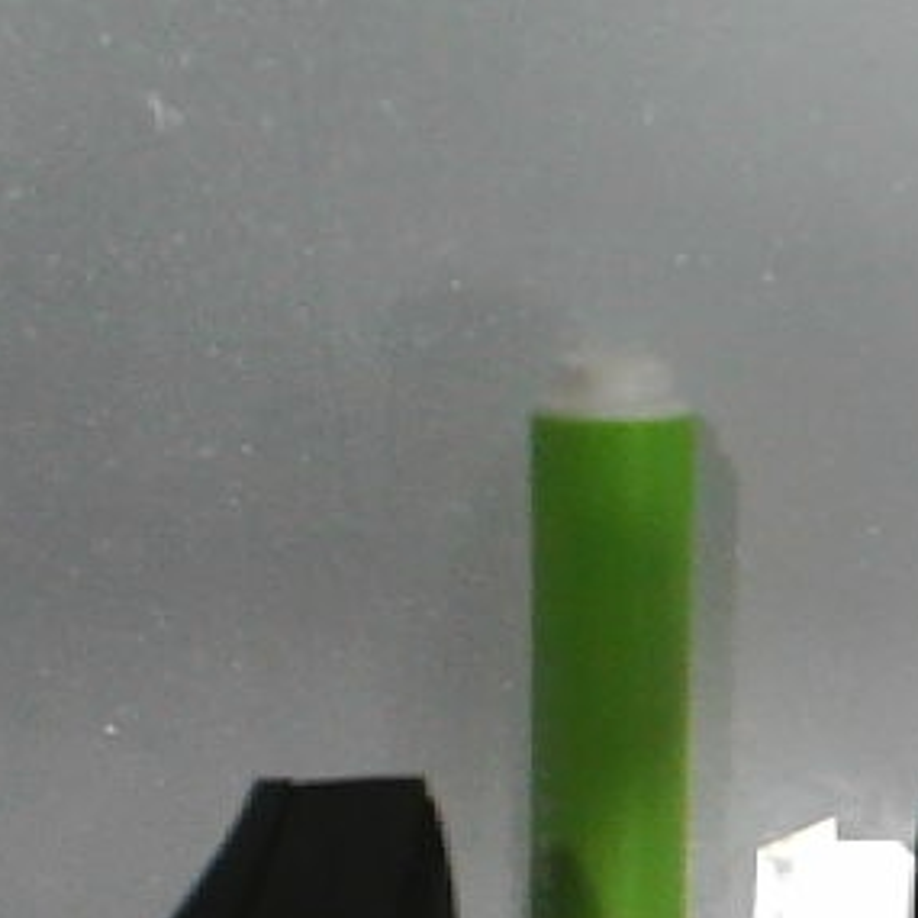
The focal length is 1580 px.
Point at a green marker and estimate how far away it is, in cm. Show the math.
Location: (613, 433)
Edge pixels: (536, 819), (687, 819)
Span in pixels = 687 - 536 = 151 px
Physical span ≈ 1.4 cm
Depth = focal length * physical span / span in pixels = 1580 * 1.4 / 151 = 14.6 cm
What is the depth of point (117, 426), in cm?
15.3
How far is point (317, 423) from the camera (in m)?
0.153
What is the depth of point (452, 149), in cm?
15.1
